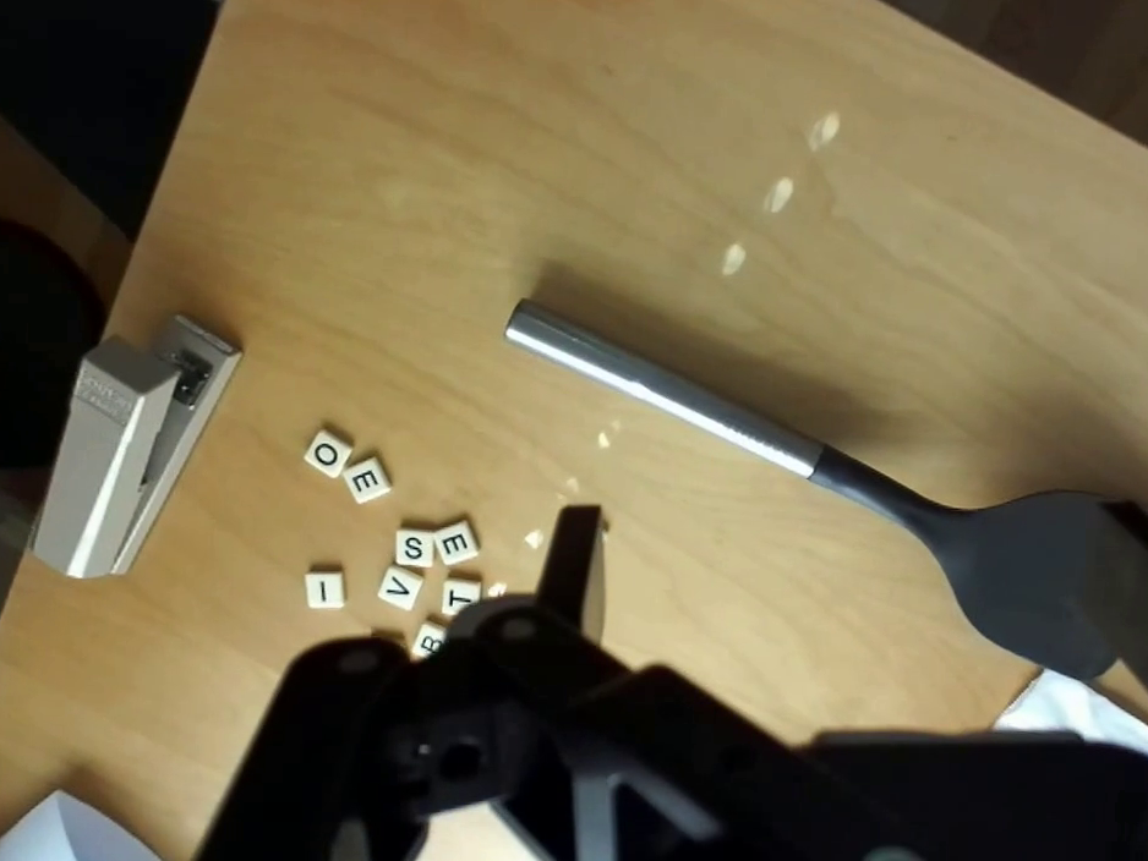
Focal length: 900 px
The grey stapler, length end to end? A rough figure will do. Don't use digits. Answer: fourteen centimetres
Looking at the picture, what's the actual width of the grey stapler? A rough figure will do. Don't use digits. Answer: six centimetres
